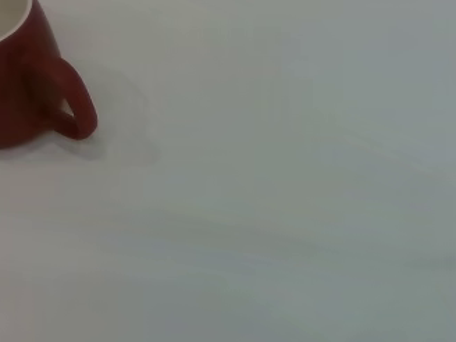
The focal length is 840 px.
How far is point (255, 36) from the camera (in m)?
0.62
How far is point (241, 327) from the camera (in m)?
0.51
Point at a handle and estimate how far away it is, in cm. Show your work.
Position in the image: (52, 70)
Edges: (45, 56), (82, 138)
Span in pixels = √((82 - 45)² + (138 - 56)²) = 90 px
Actual span ≈ 5.4 cm
Depth = focal length · actual span / span in pixels = 840 · 5.4 / 90 = 50.4 cm
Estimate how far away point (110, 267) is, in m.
0.52
